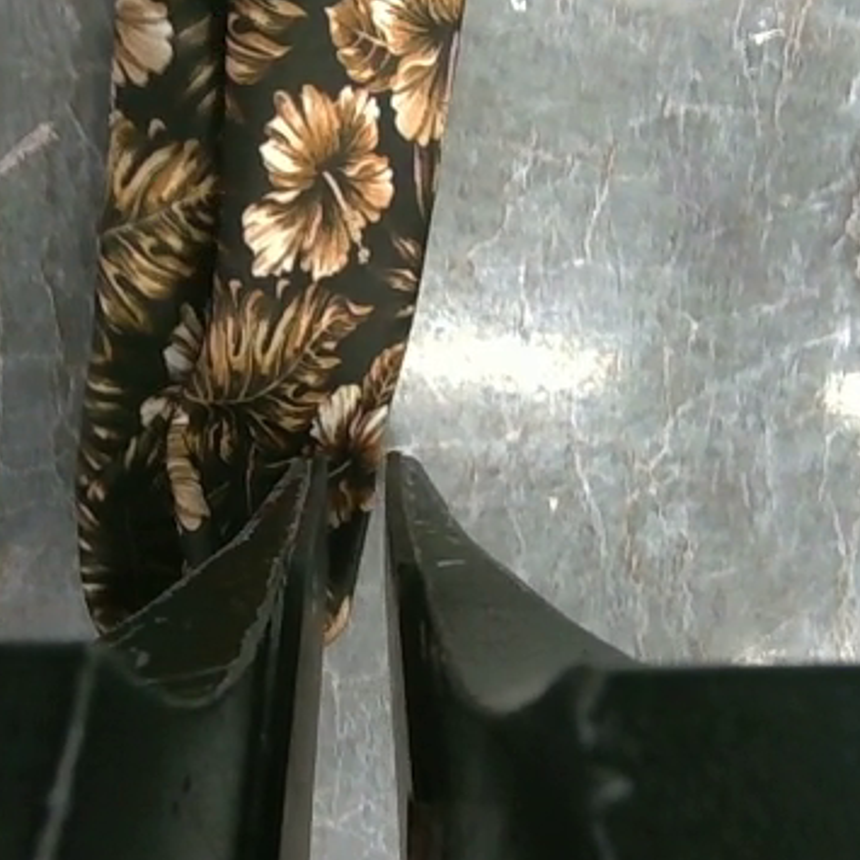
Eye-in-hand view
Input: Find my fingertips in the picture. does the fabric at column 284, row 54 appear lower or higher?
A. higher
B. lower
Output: A
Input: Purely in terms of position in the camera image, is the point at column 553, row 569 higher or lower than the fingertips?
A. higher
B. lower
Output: B
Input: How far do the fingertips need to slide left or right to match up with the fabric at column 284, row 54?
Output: 0.8 cm left
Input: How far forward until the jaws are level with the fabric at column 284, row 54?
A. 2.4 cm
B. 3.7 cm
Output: A
